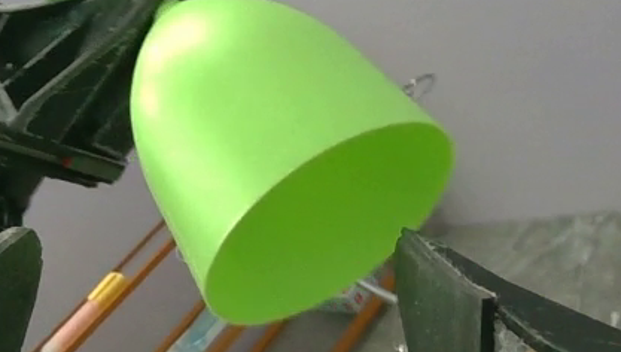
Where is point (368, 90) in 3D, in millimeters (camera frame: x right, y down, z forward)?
(15, -22, 170)

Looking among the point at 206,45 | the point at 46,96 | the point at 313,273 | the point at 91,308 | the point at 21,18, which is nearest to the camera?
the point at 206,45

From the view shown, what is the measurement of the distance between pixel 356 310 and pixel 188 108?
0.76 meters

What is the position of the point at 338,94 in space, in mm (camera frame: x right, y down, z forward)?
(7, -20, 163)

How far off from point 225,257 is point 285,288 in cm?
3.6

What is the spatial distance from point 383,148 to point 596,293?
2.013 ft

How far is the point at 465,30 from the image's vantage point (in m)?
0.75

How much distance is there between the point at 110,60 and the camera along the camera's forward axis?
0.23 metres

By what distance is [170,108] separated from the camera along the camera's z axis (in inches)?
6.88

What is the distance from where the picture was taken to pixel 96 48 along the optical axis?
23.0 cm

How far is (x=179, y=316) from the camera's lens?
92.8 cm

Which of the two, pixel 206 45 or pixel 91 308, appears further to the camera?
pixel 91 308

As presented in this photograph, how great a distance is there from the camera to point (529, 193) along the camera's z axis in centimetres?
85.8

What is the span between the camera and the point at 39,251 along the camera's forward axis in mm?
145

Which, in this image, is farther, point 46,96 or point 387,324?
point 387,324

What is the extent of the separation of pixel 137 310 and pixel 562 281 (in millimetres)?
544

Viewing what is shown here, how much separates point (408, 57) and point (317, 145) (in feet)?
2.30

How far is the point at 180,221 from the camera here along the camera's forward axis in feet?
0.55

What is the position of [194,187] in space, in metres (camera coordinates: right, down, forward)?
(-0.030, 0.003, 0.161)

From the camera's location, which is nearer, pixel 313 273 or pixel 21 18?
pixel 313 273

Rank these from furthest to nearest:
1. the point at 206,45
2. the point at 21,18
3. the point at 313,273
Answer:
the point at 21,18 → the point at 313,273 → the point at 206,45

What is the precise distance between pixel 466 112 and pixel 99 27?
65.4 cm

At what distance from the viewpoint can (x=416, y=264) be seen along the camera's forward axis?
13.4 centimetres
